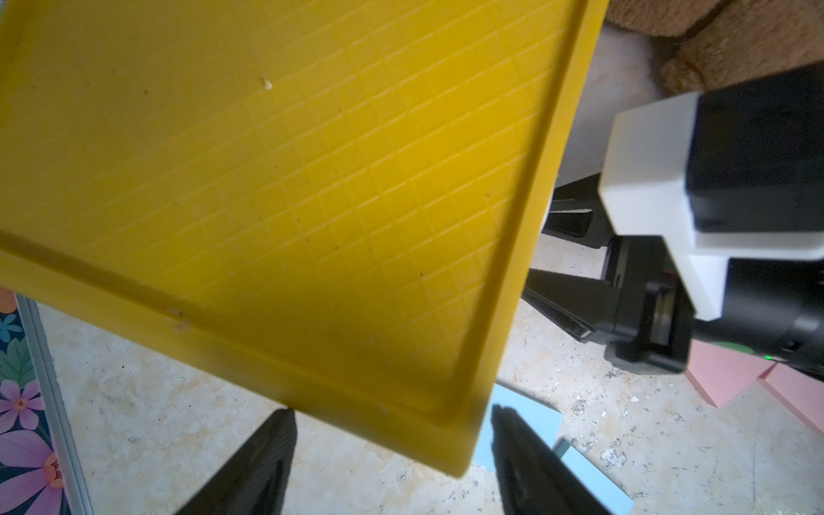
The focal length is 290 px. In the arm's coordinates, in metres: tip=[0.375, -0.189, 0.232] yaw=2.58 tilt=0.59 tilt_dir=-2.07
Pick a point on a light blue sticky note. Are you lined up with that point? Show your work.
Light blue sticky note: at (539, 415)
Spot straight below the gripper: (398, 422)
Offset right in the image ~ 0.134 m
Offset up in the image ~ -0.073 m (as if seen from straight overhead; perspective puts the point's pixel above the landing spot)
Image right, in the arm's axes = (cos(yaw), sin(yaw)) = (cos(2.58), sin(2.58)) = (-0.846, 0.533)
Image up, in the arm's axes = (-sin(yaw), cos(yaw)) = (-0.533, -0.846)
Move = offset right * image right + offset up * image up = 0.134 * (-0.846, 0.533) + (-0.073) * (-0.533, -0.846) = (-0.074, 0.133) m
New position = tip + move = (0.375, -0.189) + (-0.074, 0.133) = (0.301, -0.056) m
Distance to move = sqrt((-0.074)**2 + 0.133**2) = 0.152 m
Lined up (within 0.02 m)? 0.152 >= 0.02, so no
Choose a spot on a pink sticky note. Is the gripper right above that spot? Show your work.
Pink sticky note: at (722, 371)
Spot straight below the gripper: (398, 422)
Offset right in the image ~ 0.318 m
Offset up in the image ~ -0.030 m (as if seen from straight overhead; perspective puts the point's pixel above the landing spot)
Image right, in the arm's axes = (cos(yaw), sin(yaw)) = (cos(2.58), sin(2.58)) = (-0.846, 0.533)
Image up, in the arm's axes = (-sin(yaw), cos(yaw)) = (-0.533, -0.846)
Move = offset right * image right + offset up * image up = 0.318 * (-0.846, 0.533) + (-0.030) * (-0.533, -0.846) = (-0.253, 0.195) m
New position = tip + move = (0.375, -0.189) + (-0.253, 0.195) = (0.122, 0.006) m
Distance to move = sqrt((-0.253)**2 + 0.195**2) = 0.319 m
Lined up (within 0.02 m)? 0.319 >= 0.02, so no
